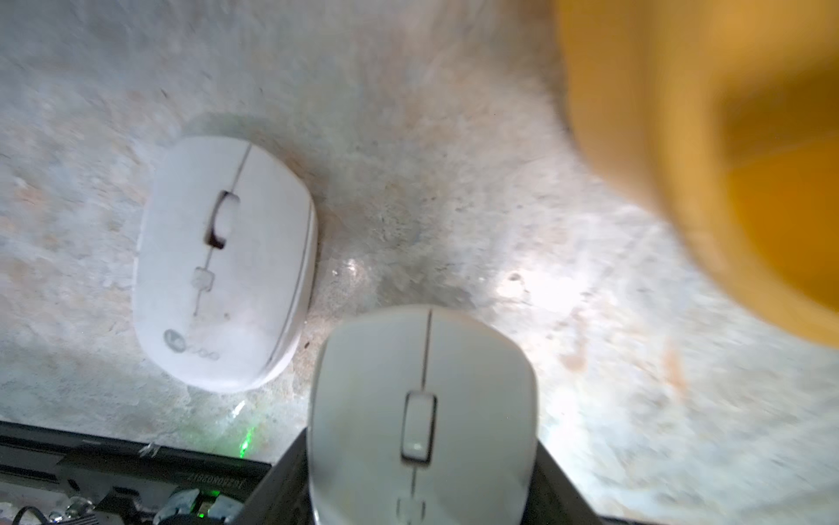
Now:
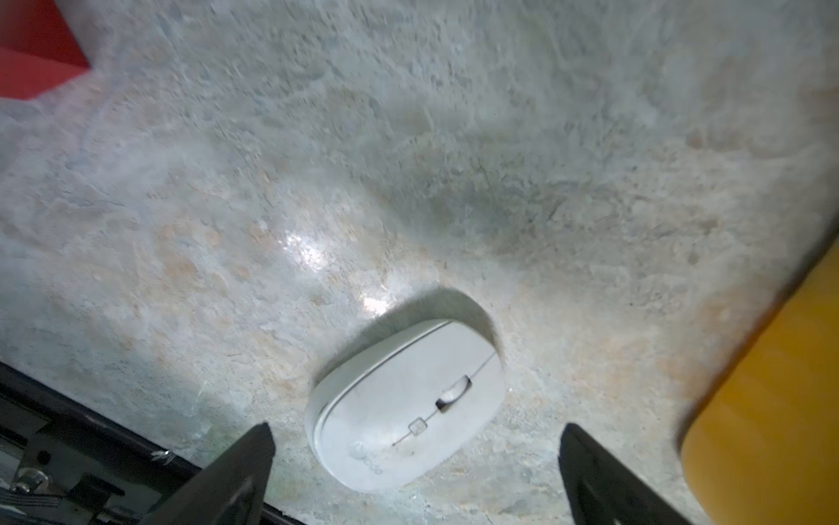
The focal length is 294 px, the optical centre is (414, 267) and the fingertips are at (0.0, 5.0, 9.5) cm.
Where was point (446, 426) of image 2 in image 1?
[239, 264]
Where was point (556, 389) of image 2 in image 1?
[400, 156]
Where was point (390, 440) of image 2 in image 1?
[187, 311]
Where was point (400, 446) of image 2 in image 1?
[203, 313]
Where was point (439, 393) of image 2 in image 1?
[205, 229]
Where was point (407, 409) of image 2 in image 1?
[180, 266]
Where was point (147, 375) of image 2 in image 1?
[84, 382]
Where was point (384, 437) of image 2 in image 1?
[180, 311]
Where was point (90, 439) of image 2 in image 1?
[95, 457]
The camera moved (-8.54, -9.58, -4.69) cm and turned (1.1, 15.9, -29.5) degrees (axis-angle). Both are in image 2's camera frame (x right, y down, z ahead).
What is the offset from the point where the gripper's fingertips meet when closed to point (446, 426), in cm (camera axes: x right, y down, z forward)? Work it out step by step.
Same point in image 1: (239, 264)
Lens distortion: small
Without the rotation = (239, 264) rotated by (-1.1, -15.9, 29.5) degrees = (139, 140)
Parallax in x = 139 − 446 = -307 px
Pixels from centre = 139 − 414 = -275 px
Depth = (focal length × move right − pixels from centre × move ahead) / parallax = (294 × (-8.54) − (-275) × (-4.69)) / (-307) = (-2510.76 − 1289.75) / (-307) = -3800.51 / (-307) = 12.4 cm
Right of the camera ≈ 1.4 cm
Down from the camera ≈ 6.3 cm
Offset = (right, down, depth) − fingertips = (1.4, 6.3, 12.4) − (0.0, 5.0, 9.5) = (1.4, 1.3, 2.9) cm
Between the fingers? no
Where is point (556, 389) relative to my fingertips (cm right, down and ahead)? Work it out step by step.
Same point in image 1: (400, 156)
Lens distortion: small
Without the rotation = (400, 156) rotated by (-1.1, -15.9, 29.5) degrees = (377, 146)
Parallax in y = 146 − 389 = -243 px
Pixels from centre = 146 − 267 = -121 px
Depth = (focal length × move down − pixels from centre × move ahead) / parallax = (294 × (-9.58) − (-121) × (-4.69)) / (-243) = (-2816.52 − 567.49) / (-243) = -3384.01 / (-243) = 13.9 cm
Right of the camera ≈ 6.8 cm
Down from the camera ≈ 5.4 cm
Offset = (right, down, depth) − fingertips = (6.8, 5.4, 13.9) − (0.0, 5.0, 9.5) = (6.8, 0.4, 4.4) cm
Between the fingers? no
